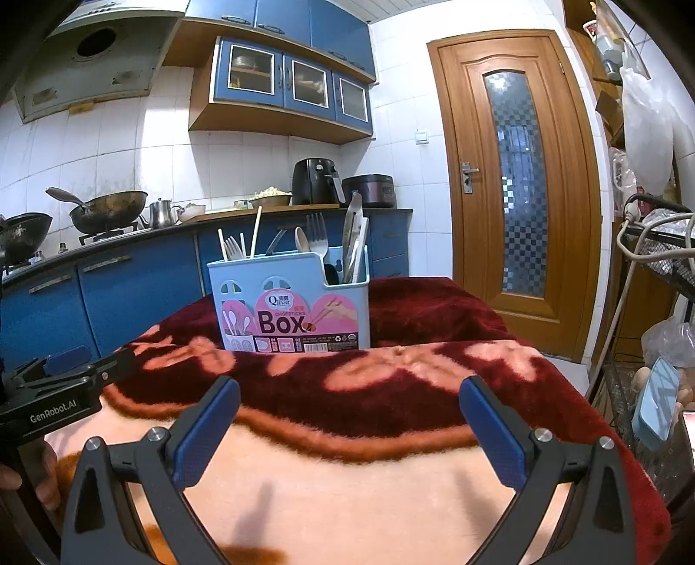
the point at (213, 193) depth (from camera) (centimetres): 111.4
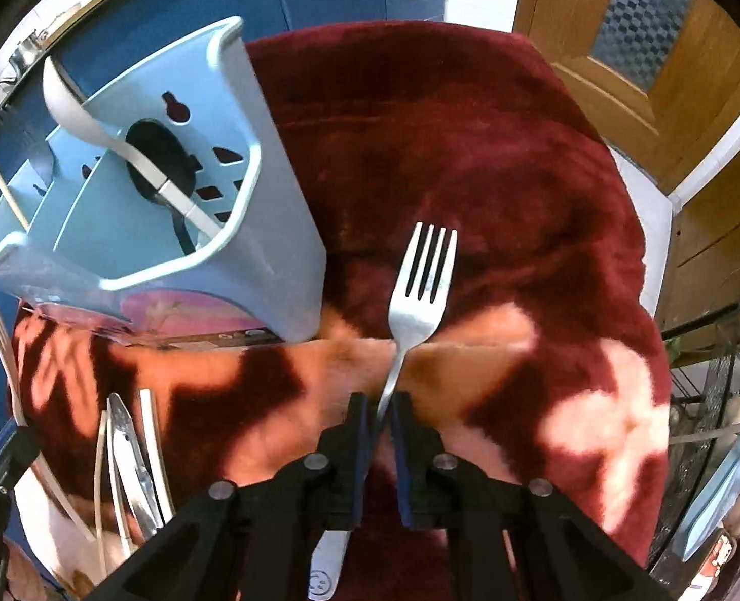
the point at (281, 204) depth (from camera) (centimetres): 9.3
